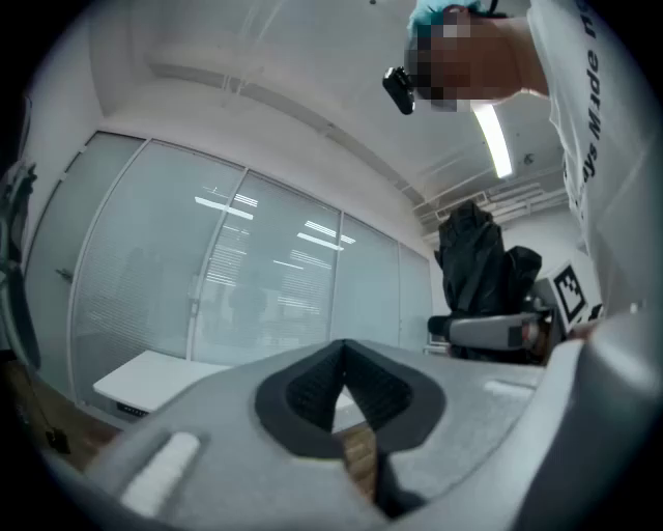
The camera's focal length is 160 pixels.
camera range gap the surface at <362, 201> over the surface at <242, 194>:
3 ft
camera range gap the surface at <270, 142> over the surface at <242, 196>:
1 ft
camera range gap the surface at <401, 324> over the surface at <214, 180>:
4 ft
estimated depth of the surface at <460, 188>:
9 ft
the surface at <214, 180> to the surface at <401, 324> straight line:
10 ft
